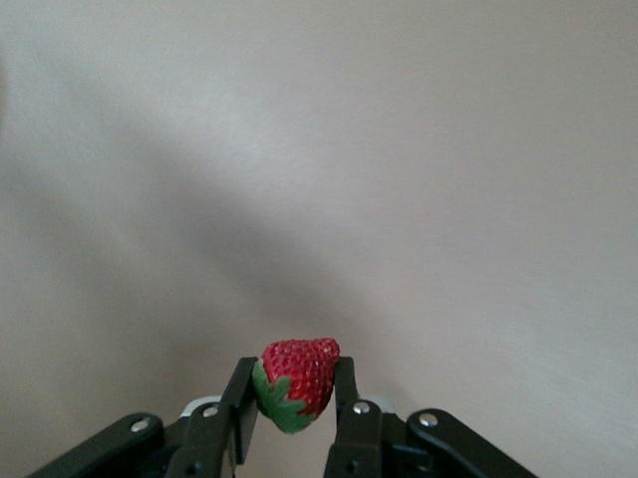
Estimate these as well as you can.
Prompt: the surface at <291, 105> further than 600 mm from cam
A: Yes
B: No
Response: B

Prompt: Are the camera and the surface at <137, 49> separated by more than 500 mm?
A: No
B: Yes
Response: A

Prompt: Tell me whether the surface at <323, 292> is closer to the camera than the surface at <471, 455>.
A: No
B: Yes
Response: A

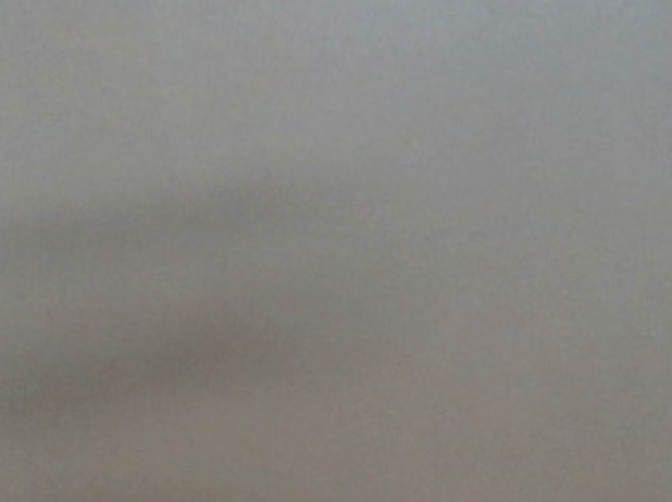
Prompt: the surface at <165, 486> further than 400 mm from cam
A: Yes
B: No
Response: A

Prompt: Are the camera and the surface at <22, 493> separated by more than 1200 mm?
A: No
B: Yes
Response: A

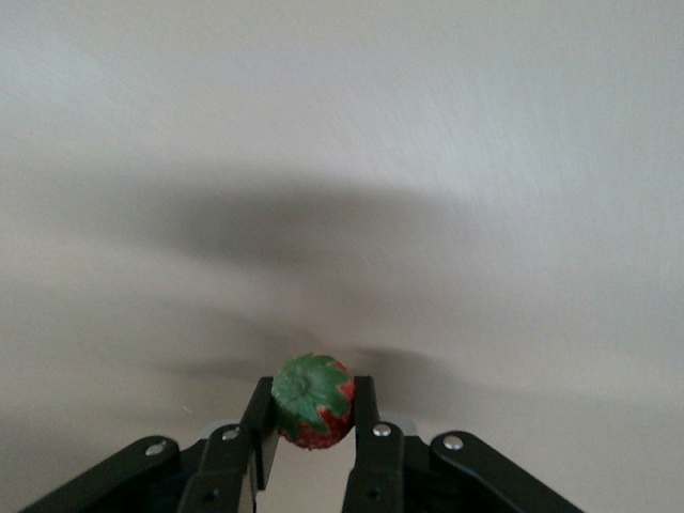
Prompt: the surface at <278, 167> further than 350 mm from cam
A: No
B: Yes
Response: A

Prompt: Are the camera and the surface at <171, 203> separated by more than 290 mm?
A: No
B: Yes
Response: A

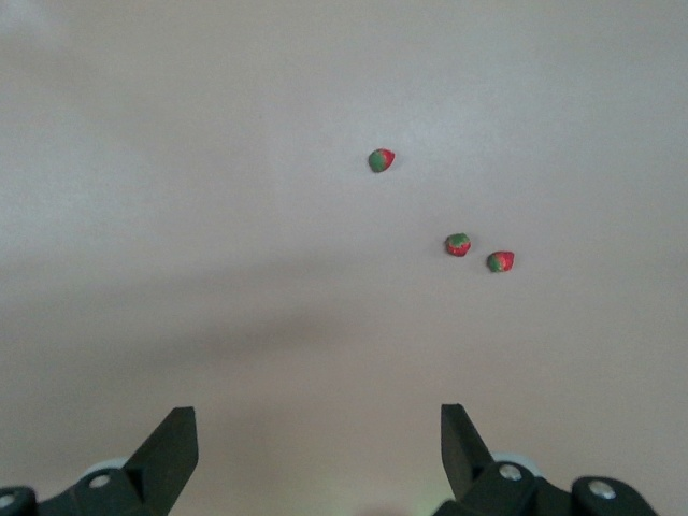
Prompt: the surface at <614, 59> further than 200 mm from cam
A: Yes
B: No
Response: A

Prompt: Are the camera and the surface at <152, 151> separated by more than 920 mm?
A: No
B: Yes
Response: A

